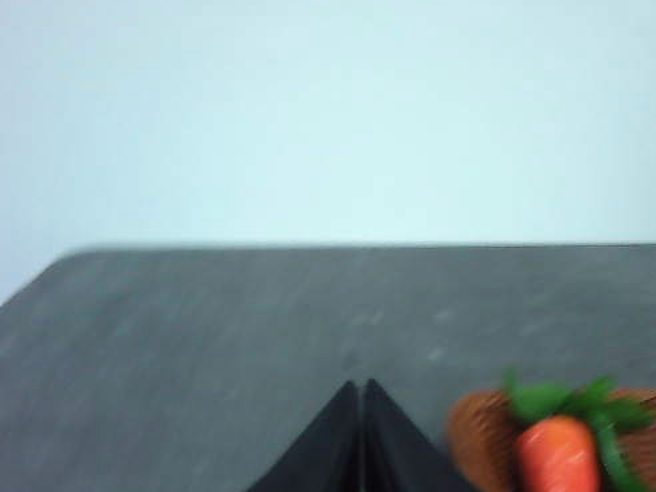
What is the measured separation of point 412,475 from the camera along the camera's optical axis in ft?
0.284

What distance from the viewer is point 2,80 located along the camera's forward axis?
71.6cm

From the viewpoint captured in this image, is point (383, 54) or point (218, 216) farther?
point (218, 216)

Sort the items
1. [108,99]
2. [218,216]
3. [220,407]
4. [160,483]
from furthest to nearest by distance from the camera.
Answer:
[218,216]
[108,99]
[220,407]
[160,483]

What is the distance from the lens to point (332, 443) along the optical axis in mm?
98

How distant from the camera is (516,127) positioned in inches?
28.74

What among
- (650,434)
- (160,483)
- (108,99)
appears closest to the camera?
(650,434)

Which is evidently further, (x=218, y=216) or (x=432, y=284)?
(x=218, y=216)

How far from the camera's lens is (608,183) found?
754 mm

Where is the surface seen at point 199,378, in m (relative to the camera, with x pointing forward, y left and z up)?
(0.506, 0.105, -0.109)

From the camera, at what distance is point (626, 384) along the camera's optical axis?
1.589 feet

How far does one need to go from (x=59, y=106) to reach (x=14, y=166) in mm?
95

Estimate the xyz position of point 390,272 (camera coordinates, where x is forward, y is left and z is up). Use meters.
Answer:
(0.707, -0.073, -0.031)

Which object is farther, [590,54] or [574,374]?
[590,54]

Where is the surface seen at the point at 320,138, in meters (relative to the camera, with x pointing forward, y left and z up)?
(0.738, 0.009, 0.131)

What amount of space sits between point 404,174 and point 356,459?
66.7cm

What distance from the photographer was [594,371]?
50.5 centimetres

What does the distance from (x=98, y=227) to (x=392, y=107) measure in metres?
0.394

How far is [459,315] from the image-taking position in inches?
23.76

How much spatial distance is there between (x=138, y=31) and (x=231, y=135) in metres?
0.149

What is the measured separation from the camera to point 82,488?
394 mm

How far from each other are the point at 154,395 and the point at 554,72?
562mm

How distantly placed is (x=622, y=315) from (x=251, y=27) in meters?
0.508
